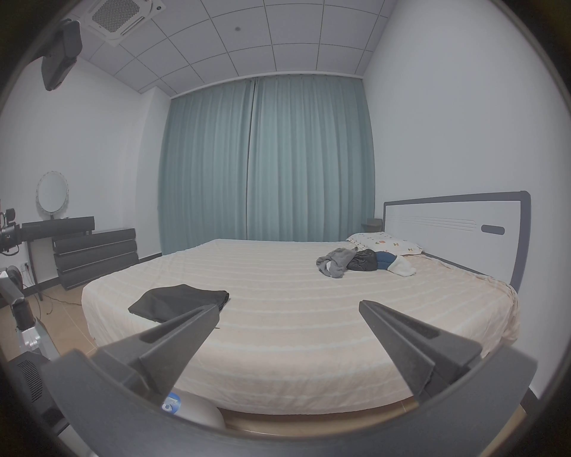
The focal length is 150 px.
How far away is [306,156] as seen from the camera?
186.3 cm

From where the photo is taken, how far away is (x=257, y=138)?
74.29 inches

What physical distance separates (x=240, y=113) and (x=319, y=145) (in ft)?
4.07

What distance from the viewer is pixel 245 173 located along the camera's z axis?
6.395 feet

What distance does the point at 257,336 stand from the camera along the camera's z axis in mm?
343

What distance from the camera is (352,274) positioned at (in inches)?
28.98

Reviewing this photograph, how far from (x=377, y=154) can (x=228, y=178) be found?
2.00m

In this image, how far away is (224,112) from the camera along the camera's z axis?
6.199 feet

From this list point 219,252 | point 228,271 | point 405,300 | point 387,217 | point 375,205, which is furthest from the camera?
point 375,205

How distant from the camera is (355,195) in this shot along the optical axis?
1.89m

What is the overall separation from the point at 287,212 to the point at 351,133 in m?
1.40

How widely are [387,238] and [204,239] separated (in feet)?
7.30

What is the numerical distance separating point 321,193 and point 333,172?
0.32 metres

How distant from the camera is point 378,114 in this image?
4.999 feet

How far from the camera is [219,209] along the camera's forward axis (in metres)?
2.02

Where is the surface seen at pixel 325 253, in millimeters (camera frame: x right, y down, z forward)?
(323, 192, 1194)

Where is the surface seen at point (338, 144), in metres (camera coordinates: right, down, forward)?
(0.703, -1.107, 1.824)

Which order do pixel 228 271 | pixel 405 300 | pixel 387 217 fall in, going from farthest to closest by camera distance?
pixel 387 217
pixel 228 271
pixel 405 300

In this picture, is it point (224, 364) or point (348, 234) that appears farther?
point (348, 234)

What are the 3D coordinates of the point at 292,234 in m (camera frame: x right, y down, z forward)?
(0.099, 0.074, 1.961)

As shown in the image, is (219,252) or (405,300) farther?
(219,252)

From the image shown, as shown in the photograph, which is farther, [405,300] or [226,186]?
[226,186]

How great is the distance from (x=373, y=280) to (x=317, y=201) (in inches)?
54.66
